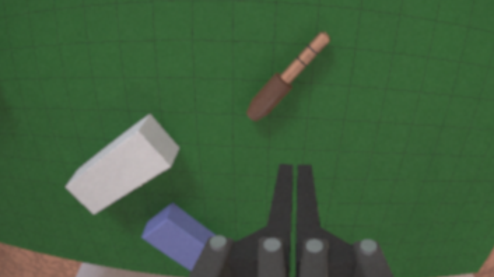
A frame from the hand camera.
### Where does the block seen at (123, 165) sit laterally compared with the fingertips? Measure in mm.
It's 92 mm to the left.

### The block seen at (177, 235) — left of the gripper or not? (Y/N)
Y

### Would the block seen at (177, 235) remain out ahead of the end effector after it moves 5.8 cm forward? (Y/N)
N

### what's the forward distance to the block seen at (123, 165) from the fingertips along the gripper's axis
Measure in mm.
About 28 mm.

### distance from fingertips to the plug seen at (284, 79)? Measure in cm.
My estimate: 4.9 cm.

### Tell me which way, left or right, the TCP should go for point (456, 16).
Right, I think.

